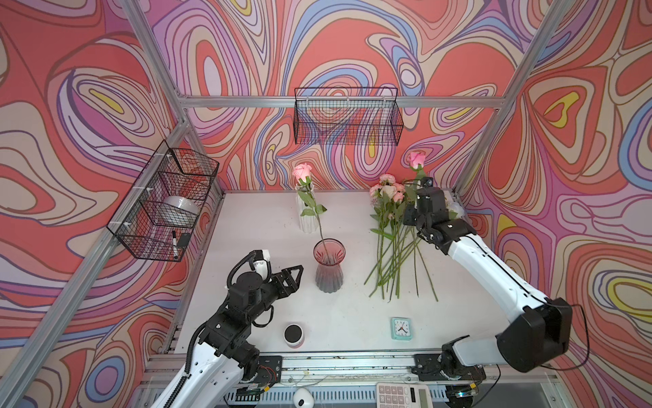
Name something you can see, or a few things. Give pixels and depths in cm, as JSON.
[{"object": "pink grey glass vase", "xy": [329, 253], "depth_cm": 82.0}, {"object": "mint green small clock", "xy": [401, 327], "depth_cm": 80.9}]
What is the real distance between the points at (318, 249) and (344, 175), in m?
0.541
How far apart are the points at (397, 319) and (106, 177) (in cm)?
91.9
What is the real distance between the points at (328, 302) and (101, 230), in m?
0.679
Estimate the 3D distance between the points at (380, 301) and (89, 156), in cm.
92.1
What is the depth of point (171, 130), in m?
0.899
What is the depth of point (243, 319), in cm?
55.4
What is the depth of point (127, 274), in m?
0.695
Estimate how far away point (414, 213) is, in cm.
73.6
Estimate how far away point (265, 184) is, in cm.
125.0
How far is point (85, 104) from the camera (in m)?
0.577
